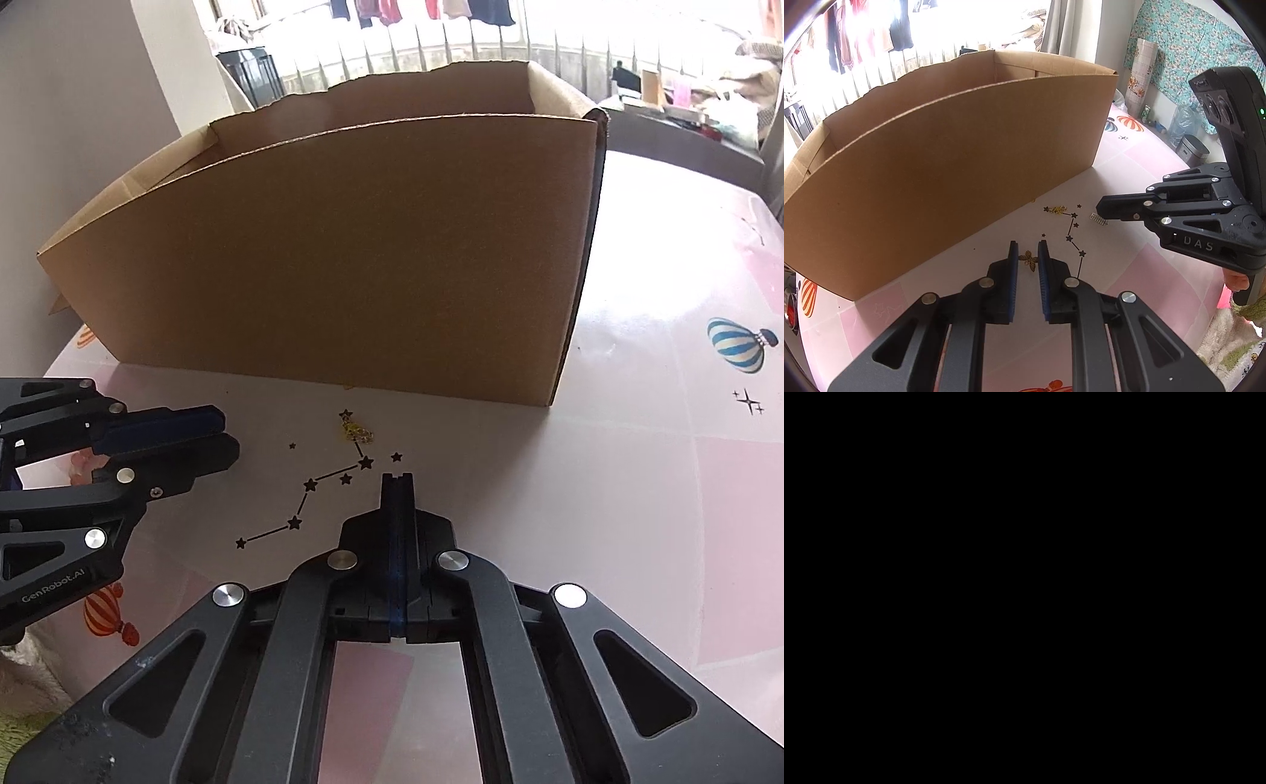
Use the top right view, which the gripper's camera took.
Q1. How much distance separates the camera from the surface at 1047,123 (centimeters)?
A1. 10.6 centimeters

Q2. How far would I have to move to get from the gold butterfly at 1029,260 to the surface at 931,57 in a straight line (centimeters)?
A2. 224.3 centimeters

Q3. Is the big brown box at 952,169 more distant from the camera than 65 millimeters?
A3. yep

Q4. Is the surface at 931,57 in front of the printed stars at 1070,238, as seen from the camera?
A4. nope

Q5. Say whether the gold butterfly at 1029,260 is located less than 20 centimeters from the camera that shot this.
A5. yep

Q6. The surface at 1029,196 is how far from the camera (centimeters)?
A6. 15.8 centimeters

